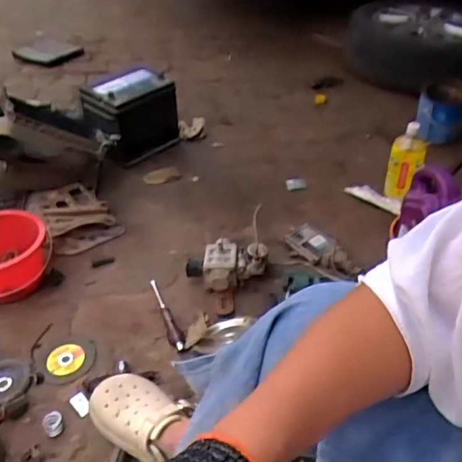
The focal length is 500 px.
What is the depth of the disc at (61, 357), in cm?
93.0
